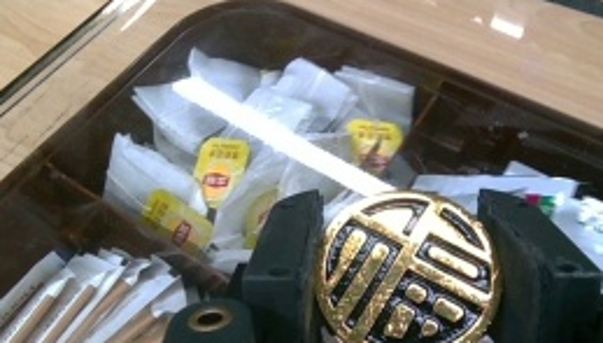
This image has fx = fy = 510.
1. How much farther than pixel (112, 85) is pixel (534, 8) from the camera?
Seen from the camera, pixel (534, 8) lies further off than pixel (112, 85) by about 0.081 m.
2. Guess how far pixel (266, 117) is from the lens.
Pixel (266, 117) is at a depth of 0.232 m.
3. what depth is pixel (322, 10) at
The camera depth at pixel (322, 10) is 0.346 m.
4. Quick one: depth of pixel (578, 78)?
The depth of pixel (578, 78) is 0.288 m.
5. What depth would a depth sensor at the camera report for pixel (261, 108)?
From the lens, pixel (261, 108) is about 0.237 m away.
